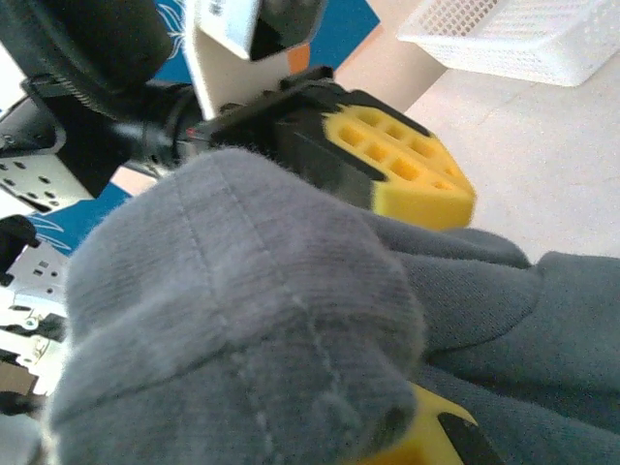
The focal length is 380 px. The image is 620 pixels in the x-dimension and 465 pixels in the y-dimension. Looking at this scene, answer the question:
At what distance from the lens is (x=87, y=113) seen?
21.2 centimetres

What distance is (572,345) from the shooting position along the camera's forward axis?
0.098 metres

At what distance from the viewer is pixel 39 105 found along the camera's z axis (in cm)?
19.1

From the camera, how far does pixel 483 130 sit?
0.520 metres

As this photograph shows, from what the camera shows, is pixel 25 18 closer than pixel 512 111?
Yes

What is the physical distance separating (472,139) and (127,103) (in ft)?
1.540

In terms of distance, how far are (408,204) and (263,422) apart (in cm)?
9.8

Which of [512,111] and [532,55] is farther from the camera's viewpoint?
[512,111]

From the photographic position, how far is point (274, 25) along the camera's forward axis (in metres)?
0.137

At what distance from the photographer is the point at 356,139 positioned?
14.7 cm

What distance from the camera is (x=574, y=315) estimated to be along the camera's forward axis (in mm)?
103

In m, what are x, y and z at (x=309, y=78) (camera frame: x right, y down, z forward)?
(0.001, -0.076, 0.188)

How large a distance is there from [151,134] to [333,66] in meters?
0.562

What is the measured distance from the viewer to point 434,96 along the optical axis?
65.2 cm

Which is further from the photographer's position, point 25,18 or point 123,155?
point 123,155

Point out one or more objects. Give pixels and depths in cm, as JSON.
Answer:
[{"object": "t-shirt", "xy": [242, 309], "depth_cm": 5.1}]

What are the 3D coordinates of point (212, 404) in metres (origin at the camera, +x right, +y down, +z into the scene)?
(-0.012, 0.021, 0.046)
